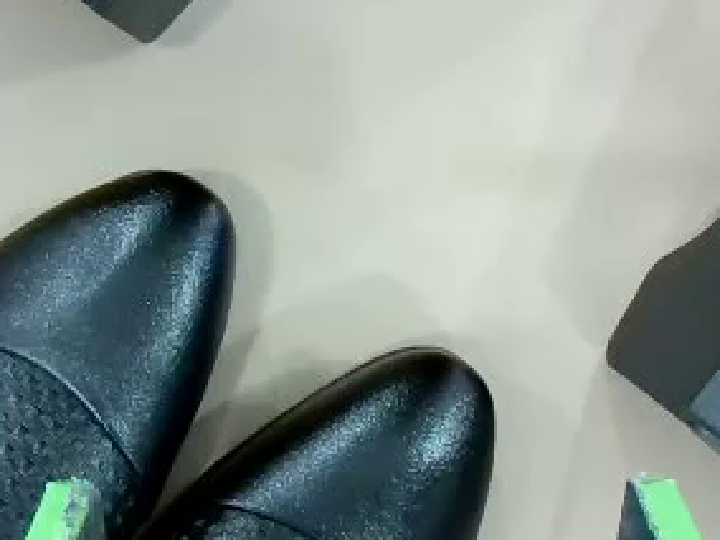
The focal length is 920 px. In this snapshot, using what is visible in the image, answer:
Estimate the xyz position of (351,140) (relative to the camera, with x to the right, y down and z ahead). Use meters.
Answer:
(-0.003, -0.039, 0.275)

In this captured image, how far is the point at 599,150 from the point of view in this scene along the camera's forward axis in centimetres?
29.1

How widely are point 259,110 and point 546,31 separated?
99 mm

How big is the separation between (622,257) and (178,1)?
16.0 cm

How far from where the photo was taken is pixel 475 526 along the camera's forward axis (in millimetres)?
239

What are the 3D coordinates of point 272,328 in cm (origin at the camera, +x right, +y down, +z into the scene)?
(-2.5, 1.7, 26.4)

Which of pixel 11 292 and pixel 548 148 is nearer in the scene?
pixel 11 292

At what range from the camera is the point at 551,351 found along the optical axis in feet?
0.918

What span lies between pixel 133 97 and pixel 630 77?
0.534 feet

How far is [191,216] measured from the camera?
23.3 cm

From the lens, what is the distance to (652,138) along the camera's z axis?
0.296m

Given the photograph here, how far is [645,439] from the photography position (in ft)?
0.926

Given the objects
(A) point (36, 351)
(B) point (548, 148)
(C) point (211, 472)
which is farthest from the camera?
(B) point (548, 148)

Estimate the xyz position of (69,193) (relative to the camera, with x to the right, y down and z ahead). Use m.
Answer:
(-0.084, -0.022, 0.258)

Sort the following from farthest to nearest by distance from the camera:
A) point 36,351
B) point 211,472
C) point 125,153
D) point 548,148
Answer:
point 548,148 > point 125,153 > point 211,472 > point 36,351

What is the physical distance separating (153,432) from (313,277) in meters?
0.073

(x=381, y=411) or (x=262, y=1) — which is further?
(x=262, y=1)

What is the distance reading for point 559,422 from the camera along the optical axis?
278mm

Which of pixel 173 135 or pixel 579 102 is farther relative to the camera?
pixel 579 102

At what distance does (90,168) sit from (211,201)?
4.6 cm

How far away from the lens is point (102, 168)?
0.853 ft

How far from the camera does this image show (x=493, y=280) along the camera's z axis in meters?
0.279

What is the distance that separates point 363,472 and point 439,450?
2.2cm
